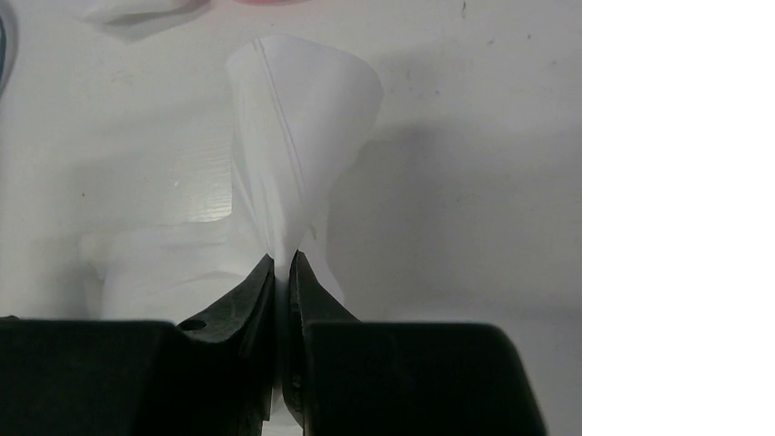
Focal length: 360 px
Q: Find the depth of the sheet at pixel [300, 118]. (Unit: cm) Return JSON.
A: {"answer_cm": 15.8}
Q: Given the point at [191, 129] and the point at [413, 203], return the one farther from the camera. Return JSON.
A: {"answer": "point at [191, 129]"}
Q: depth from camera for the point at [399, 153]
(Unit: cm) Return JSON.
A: {"answer_cm": 23.1}
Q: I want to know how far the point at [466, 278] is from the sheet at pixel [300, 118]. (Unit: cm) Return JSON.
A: {"answer_cm": 13.9}
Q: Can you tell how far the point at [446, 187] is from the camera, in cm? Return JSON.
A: {"answer_cm": 22.0}
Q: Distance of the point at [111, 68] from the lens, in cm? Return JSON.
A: {"answer_cm": 33.0}
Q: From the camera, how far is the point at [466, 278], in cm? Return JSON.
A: {"answer_cm": 21.2}
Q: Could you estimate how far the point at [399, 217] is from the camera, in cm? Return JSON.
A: {"answer_cm": 22.9}
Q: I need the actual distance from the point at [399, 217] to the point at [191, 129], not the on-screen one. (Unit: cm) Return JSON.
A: {"answer_cm": 18.1}
